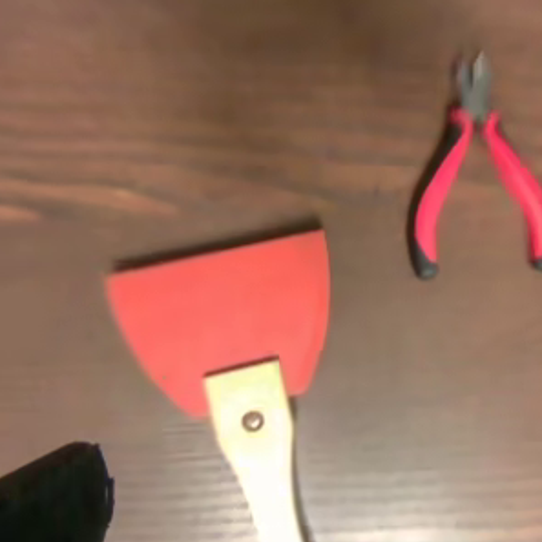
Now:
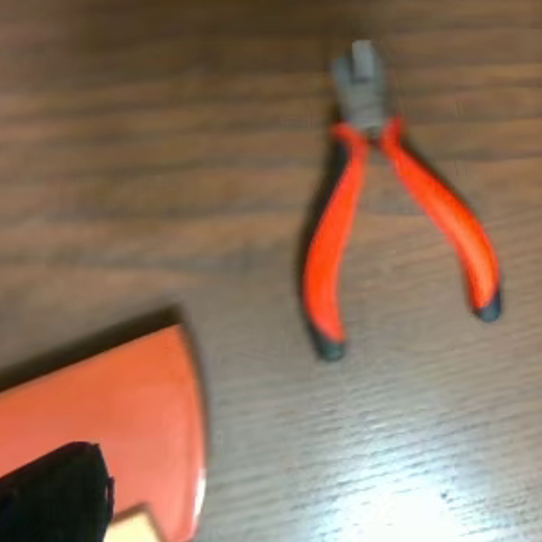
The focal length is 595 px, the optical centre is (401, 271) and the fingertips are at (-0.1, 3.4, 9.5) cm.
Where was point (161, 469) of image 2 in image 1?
[294, 332]
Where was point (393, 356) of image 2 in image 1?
[468, 287]
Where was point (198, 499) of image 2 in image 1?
[315, 360]
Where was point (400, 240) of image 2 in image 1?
[484, 202]
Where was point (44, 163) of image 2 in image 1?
[249, 108]
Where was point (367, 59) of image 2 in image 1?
[480, 68]
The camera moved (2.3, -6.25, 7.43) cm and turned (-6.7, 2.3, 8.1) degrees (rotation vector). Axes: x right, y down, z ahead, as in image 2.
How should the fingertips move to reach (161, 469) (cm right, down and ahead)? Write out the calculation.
In image 1: (294, 332)
Lens distortion: small
With the camera's turn undone = (294, 332) rotated by (6.7, -2.3, -8.1) degrees = (275, 279)
Shift in y = 279 - 469 = -190 px
Pixels from centre = 279 - 271 = 8 px
Depth = (focal length × move down - pixels from centre × move ahead) / shift = (595 × (-6.25) - 8 × 7.43) / (-190) = (-3718.75 - 59.44) / (-190) = -3778.19 / (-190) = 19.9 cm
Right of the camera = (x - centre x) × depth / focal length = (161 - 401) × 19.9 / 595 = -8.0 cm
Down from the camera = (y - centre y) × depth / focal length = (469 - 271) × 19.9 / 595 = 6.6 cm
Offset = (right, down, depth) - fingertips = (-8.0, 6.6, 19.9) - (-0.1, 3.4, 9.5) = (-7.9, 3.2, 10.4) cm
Is that point where the fingertips would close? no
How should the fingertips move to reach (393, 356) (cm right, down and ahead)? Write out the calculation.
In image 1: (468, 287)
Lens distortion: small
With the camera's turn undone = (468, 287) rotated by (6.7, -2.3, -8.1) degrees = (441, 210)
Shift in y = 210 - 356 = -146 px
Pixels from centre = 210 - 271 = -61 px
Depth = (focal length × move down - pixels from centre × move ahead) / shift = (595 × (-6.25) - (-61) × 7.43) / (-146) = (-3718.75 - (-453.23)) / (-146) = -3265.52 / (-146) = 22.4 cm
Right of the camera = (x - centre x) × depth / focal length = (393 - 401) × 22.4 / 595 = -0.3 cm
Down from the camera = (y - centre y) × depth / focal length = (356 - 271) × 22.4 / 595 = 3.2 cm
Offset = (right, down, depth) - fingertips = (-0.3, 3.2, 22.4) - (-0.1, 3.4, 9.5) = (-0.2, -0.2, 12.9) cm
Is that point where the fingertips would close? no
